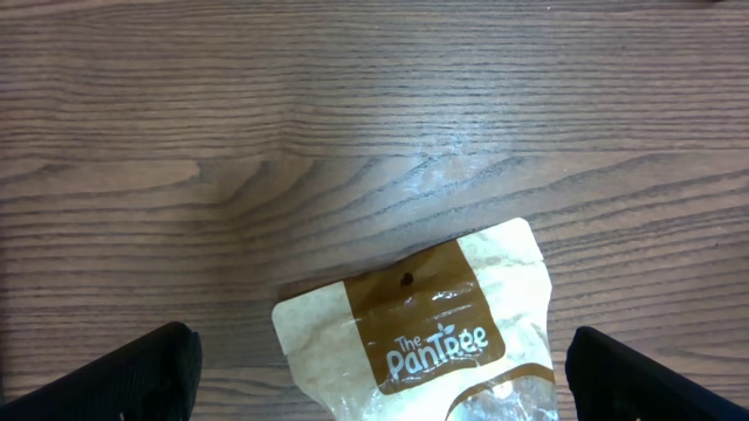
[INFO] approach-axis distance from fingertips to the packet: 8 cm
